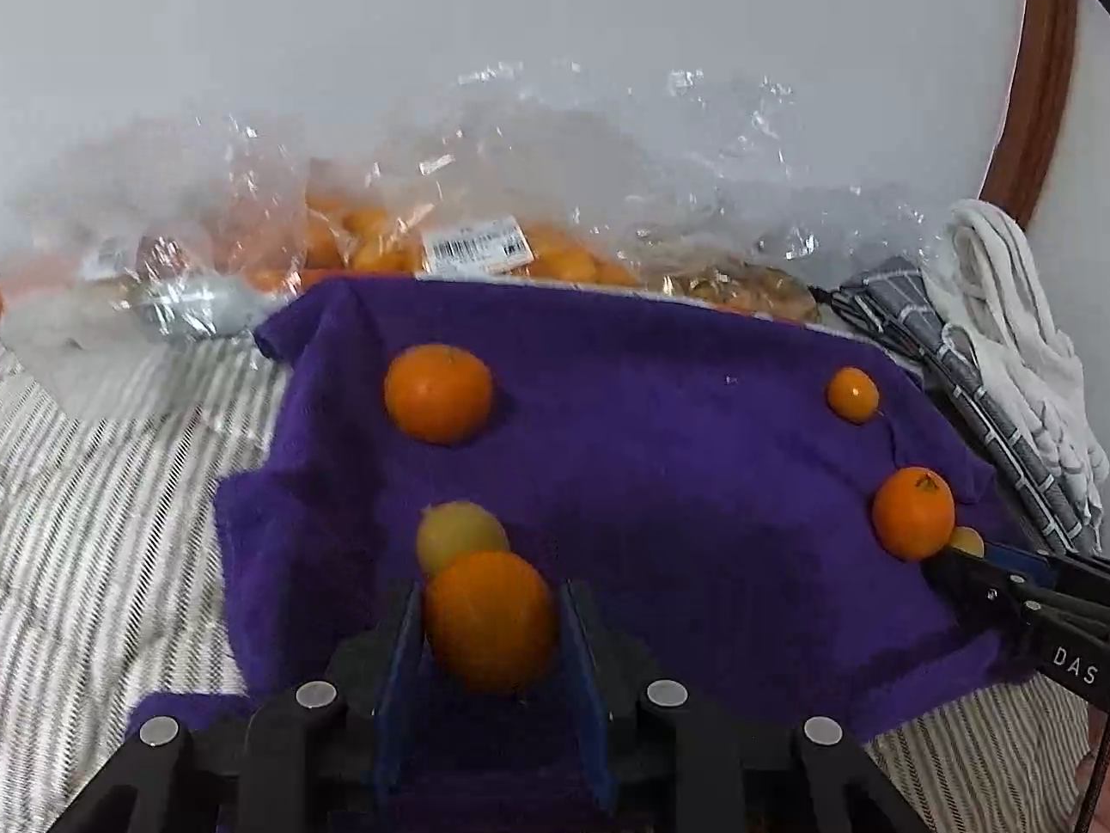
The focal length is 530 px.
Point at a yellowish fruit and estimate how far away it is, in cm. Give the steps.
Location: (455, 533)
Edge pixels: (416, 547), (496, 519)
Apparent size = sqrt((496 - 416)^2 + (547 - 519)^2) = 85 px
Actual size: about 2.3 cm
Depth = focal length * actual size / apparent size = 530 * 2.3 / 85 = 14.3 cm
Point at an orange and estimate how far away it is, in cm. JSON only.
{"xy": [491, 619], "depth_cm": 11.1}
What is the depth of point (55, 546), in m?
0.141
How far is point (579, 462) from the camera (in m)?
0.201
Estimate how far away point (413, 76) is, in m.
0.277
